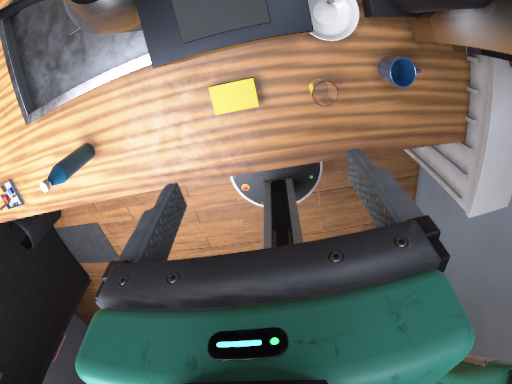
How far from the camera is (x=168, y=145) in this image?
0.802 meters

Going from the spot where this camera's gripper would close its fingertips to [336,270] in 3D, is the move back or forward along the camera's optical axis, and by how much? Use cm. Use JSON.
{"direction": "back", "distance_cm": 9.9}

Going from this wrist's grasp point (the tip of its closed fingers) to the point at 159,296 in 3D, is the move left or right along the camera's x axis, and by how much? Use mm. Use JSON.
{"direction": "left", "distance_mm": 33}

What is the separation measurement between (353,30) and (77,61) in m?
0.857

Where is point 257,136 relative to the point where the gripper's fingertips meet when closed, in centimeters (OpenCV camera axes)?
(0.1, -16.3, 61.5)

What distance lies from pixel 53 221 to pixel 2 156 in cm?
150.8

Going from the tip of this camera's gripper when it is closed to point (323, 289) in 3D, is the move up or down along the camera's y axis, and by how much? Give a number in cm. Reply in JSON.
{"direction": "down", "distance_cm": 3.3}

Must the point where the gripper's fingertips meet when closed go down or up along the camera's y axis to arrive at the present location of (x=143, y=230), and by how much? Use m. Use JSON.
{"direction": "down", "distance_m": 0.028}

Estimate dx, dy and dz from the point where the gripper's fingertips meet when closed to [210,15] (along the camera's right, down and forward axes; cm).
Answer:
(-9.2, -33.1, 24.3)

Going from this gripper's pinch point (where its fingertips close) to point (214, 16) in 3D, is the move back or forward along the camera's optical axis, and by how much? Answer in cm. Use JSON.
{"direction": "forward", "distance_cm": 24.5}

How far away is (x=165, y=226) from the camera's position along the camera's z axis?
0.449 ft

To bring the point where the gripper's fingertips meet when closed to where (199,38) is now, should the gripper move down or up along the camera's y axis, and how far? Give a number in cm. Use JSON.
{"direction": "up", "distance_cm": 29.2}

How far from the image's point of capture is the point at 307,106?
0.723m

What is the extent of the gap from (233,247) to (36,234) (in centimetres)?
191.0

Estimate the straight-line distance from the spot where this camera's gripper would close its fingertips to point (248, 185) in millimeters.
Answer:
1440

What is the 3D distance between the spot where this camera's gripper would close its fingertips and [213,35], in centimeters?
41.6

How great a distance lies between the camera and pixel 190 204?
79.81 inches

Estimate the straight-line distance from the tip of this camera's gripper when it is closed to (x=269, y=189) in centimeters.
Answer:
132.2

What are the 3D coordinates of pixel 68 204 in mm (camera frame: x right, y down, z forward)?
(-854, 57, 953)

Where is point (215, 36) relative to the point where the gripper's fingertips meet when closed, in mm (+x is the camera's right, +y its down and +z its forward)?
(-84, -299, 275)
